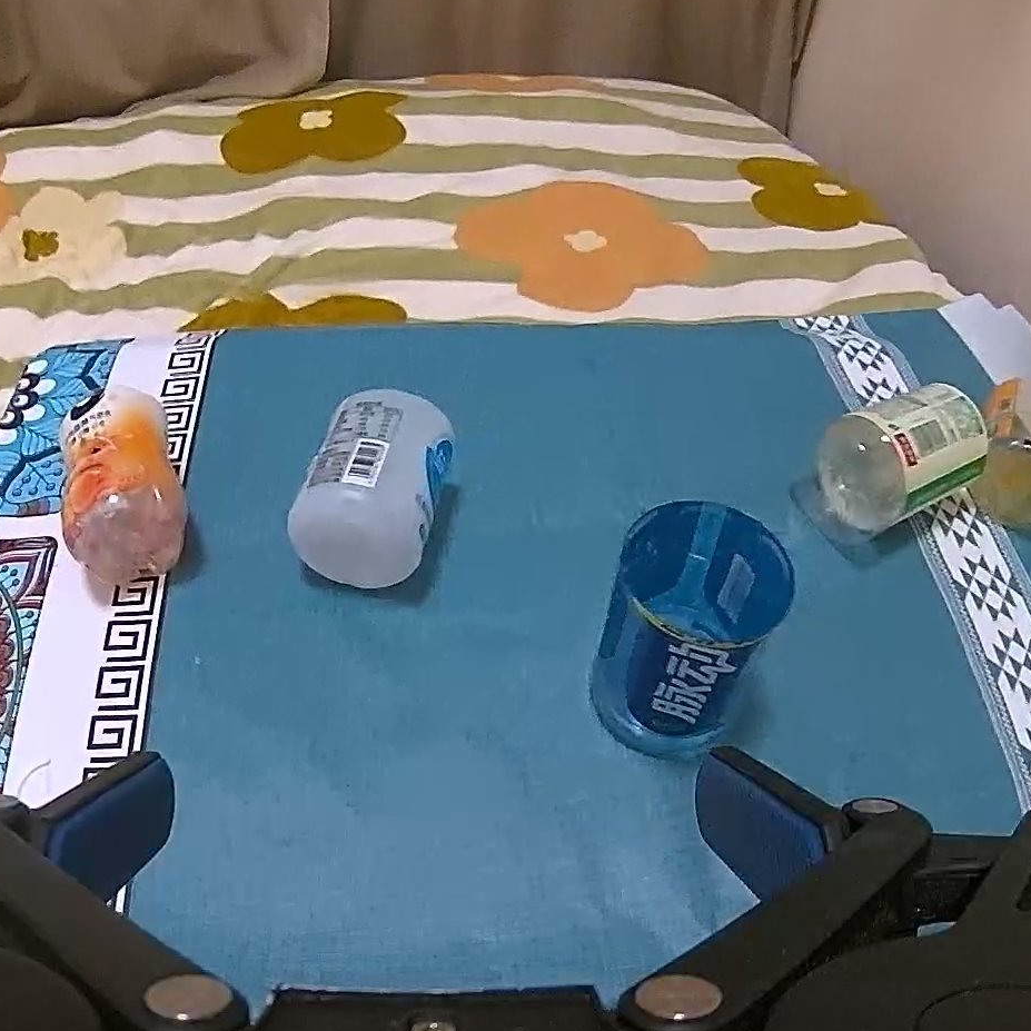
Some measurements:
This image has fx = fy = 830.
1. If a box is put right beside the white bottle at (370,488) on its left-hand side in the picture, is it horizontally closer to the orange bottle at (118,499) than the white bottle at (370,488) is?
Yes.
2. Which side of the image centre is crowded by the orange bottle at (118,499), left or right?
Left.
